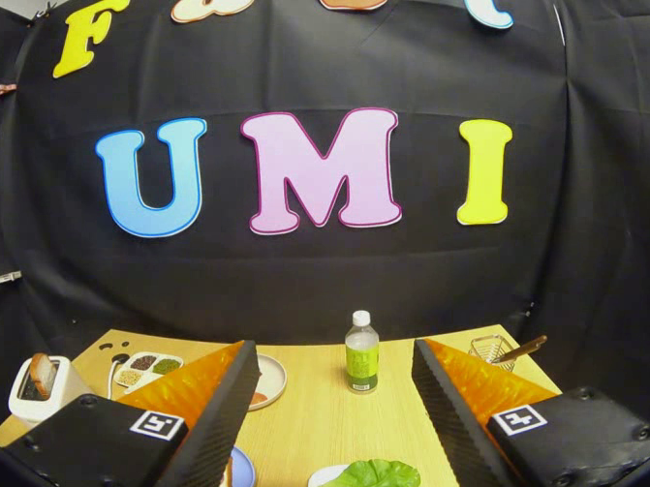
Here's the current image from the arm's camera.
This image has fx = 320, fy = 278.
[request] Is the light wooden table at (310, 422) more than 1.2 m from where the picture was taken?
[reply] No
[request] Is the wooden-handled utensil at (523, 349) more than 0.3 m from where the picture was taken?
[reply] Yes
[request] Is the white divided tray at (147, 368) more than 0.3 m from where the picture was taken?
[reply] Yes
